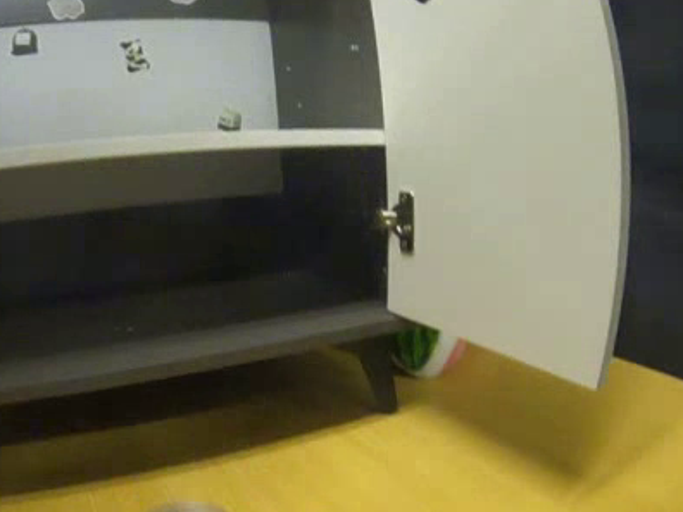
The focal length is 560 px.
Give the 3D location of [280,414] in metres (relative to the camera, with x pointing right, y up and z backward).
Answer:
(-0.060, -0.189, -0.557)

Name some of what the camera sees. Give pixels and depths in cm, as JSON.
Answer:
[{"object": "cabinet", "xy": [126, 88], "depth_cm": 62.4}]

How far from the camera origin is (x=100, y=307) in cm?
56.0

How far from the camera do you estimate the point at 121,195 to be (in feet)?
2.057

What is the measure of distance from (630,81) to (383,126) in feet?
2.386

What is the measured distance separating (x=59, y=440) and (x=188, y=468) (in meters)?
0.147

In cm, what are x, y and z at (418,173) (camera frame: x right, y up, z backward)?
(7.2, 8.4, -49.3)

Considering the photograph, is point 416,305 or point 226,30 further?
point 226,30

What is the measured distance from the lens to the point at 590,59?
0.324m

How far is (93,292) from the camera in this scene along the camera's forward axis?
60.9 centimetres

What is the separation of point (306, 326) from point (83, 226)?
312mm

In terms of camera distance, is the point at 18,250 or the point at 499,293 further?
the point at 18,250

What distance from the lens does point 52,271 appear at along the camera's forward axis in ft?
1.938

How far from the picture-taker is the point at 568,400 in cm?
59.2

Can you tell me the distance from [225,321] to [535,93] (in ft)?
1.196

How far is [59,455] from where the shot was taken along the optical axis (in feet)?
1.457

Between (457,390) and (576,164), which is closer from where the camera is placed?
(576,164)

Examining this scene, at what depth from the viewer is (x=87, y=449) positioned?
46.4 centimetres
